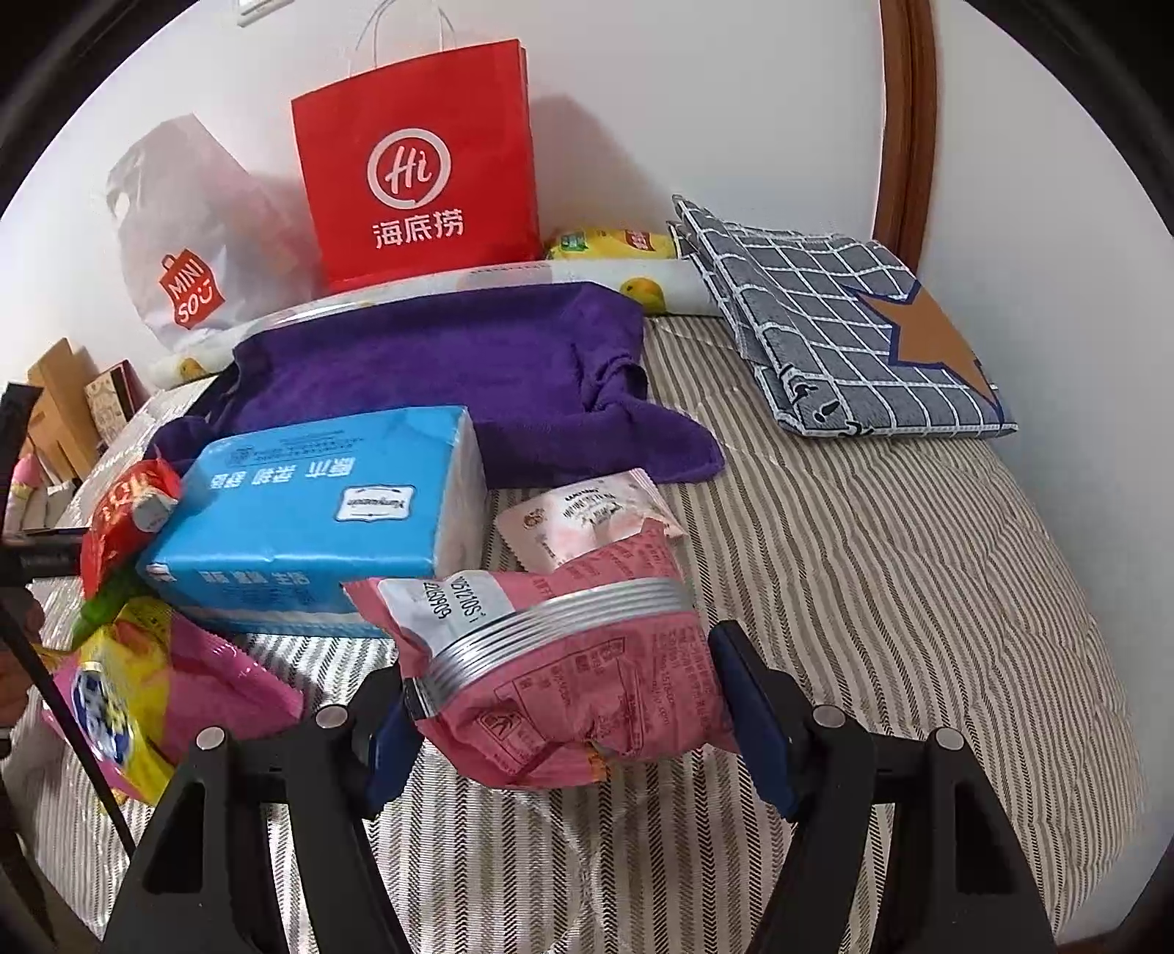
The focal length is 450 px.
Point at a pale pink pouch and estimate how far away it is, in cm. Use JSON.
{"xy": [587, 514], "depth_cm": 18.9}
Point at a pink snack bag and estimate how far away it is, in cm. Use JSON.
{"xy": [574, 674], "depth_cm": 7.9}
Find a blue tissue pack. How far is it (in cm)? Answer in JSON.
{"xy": [315, 514], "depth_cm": 13.8}
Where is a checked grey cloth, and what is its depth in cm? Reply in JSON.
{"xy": [844, 316], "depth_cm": 31.5}
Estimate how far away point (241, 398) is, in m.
0.303
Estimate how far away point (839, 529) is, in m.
0.203
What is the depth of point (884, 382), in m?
0.256
